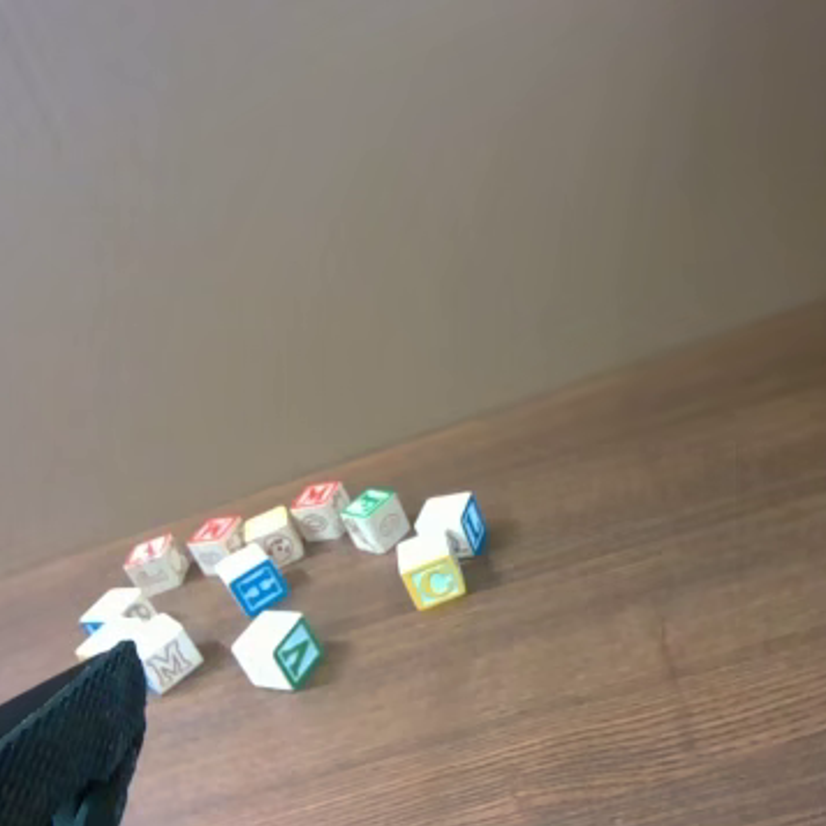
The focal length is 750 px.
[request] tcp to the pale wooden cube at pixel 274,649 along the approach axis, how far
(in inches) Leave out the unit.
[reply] 9.2
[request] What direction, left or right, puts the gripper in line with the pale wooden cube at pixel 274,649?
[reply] left
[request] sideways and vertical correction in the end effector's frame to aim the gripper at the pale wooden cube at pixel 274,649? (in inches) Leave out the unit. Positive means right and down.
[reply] (-4.9, 8.0)
